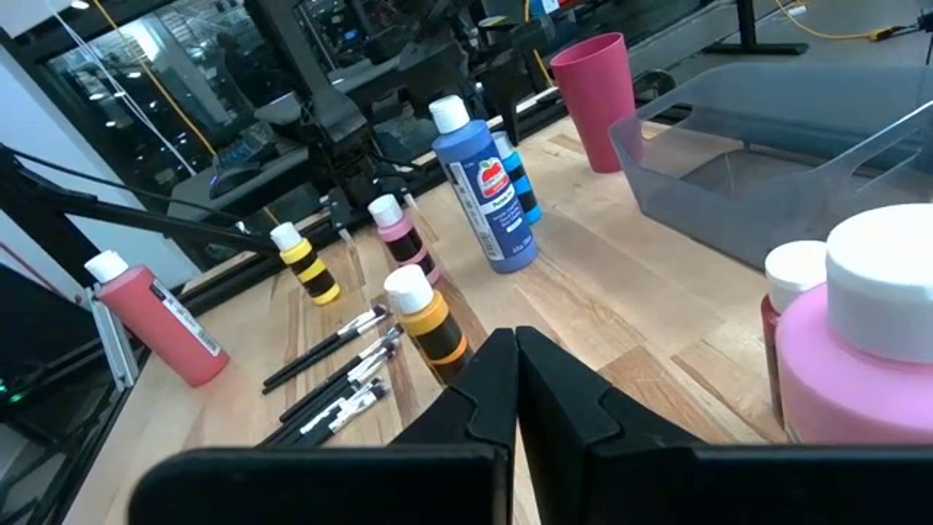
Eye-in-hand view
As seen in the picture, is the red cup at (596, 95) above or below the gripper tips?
above
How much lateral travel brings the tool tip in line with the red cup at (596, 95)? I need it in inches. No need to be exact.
right 4 in
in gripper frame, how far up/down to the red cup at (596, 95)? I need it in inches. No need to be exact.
up 2 in
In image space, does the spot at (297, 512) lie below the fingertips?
yes
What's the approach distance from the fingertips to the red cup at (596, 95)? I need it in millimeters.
around 415 mm
